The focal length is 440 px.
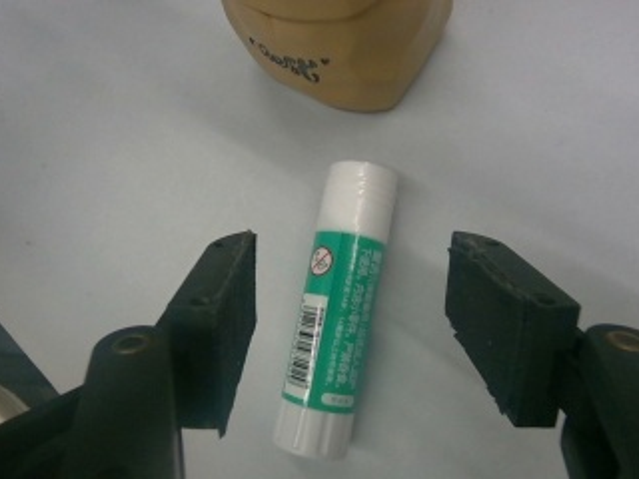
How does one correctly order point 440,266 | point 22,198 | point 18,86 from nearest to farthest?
point 440,266 → point 22,198 → point 18,86

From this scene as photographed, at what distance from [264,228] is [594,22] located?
14.7cm

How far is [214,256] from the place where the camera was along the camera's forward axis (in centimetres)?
9.1

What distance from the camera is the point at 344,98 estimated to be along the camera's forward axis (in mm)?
166

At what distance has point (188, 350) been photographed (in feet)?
0.23

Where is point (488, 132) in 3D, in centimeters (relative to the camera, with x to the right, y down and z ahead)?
(6.3, -4.0, 16.2)

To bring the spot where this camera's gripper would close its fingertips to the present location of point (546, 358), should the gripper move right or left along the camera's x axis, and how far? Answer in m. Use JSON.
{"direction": "right", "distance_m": 0.031}

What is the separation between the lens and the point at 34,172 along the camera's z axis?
23.0 cm

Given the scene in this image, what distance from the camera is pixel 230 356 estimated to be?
0.08 meters

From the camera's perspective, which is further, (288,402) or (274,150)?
(274,150)

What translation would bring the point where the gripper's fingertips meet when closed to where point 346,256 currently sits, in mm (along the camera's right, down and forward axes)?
(1, -1, 28)

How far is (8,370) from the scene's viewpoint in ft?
0.75

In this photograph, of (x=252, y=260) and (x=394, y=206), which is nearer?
(x=252, y=260)

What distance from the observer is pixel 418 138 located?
170 mm

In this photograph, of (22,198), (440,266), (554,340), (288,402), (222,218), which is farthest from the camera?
(22,198)

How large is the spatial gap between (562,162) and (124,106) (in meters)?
0.20

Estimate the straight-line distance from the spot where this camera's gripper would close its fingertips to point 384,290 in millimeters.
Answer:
51

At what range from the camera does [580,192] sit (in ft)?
0.48

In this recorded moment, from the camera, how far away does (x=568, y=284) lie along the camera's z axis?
0.14 meters

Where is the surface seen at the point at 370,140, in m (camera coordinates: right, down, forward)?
(0.021, -0.040, 0.176)

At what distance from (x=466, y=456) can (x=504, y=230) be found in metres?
0.08

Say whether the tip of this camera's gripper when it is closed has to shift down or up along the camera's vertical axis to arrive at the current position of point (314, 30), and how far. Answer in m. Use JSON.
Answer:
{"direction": "up", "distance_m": 0.070}

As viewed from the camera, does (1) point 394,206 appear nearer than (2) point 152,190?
Yes

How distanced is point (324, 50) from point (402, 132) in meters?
0.05

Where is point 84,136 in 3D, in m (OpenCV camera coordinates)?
(-0.123, -0.054, 0.225)

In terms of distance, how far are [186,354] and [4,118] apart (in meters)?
0.26

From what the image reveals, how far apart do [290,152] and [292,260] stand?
0.05 m
